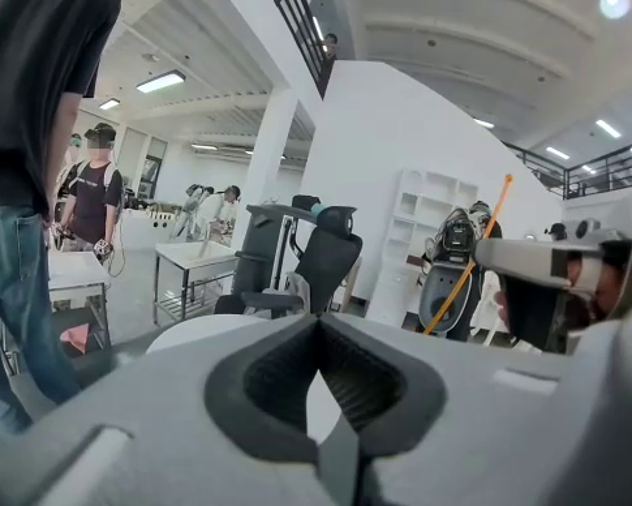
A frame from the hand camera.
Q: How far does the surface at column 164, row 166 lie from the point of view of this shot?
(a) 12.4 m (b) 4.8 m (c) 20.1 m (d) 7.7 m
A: (b) 4.8 m
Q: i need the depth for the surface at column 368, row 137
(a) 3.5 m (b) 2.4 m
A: (b) 2.4 m
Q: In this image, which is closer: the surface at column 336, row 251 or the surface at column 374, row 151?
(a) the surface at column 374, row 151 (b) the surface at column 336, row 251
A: (b) the surface at column 336, row 251
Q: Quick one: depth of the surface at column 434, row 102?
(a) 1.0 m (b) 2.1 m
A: (b) 2.1 m
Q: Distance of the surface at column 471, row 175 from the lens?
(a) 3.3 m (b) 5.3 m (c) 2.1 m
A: (c) 2.1 m
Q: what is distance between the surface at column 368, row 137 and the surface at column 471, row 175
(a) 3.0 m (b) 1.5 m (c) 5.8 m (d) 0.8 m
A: (b) 1.5 m
